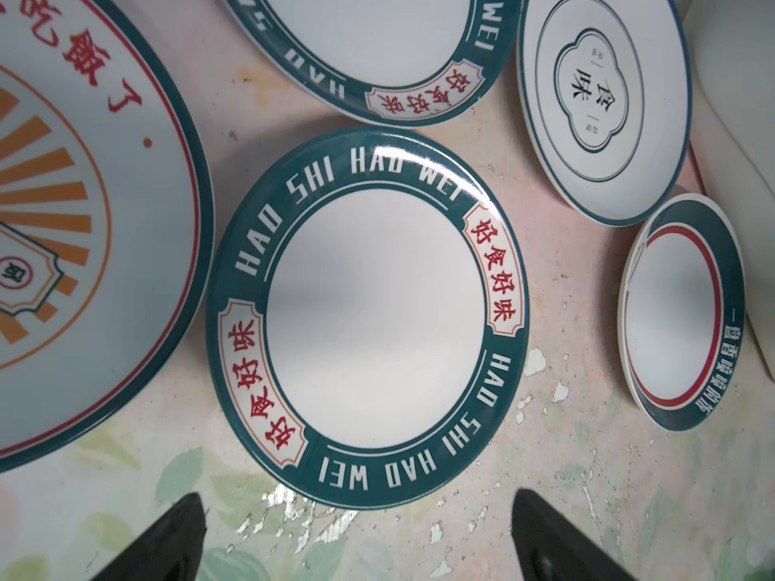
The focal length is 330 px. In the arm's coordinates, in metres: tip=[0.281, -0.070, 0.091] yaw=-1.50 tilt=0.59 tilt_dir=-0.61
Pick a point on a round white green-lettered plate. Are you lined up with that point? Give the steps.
Round white green-lettered plate: pixel (375, 318)
Where the gripper would land: (299, 412)
Error right in the image ~ 0.042 m
Error up in the image ~ 0.044 m
Image right, in the arm's axes = (cos(yaw), sin(yaw)) = (cos(-1.50), sin(-1.50)) = (0.071, -0.997)
Image up, in the arm's axes = (-sin(yaw), cos(yaw)) = (0.997, 0.071)
Move = error right * image right + error up * image up = 0.042 * (0.071, -0.997) + 0.044 * (0.997, 0.071) = (0.047, -0.039) m
Target = tip + move = (0.281, -0.070) + (0.047, -0.039) = (0.328, -0.109) m
Length of the move = sqrt(0.047**2 + (-0.039)**2) = 0.061 m
Lined up (within 0.02 m)? 0.061 >= 0.02, so no
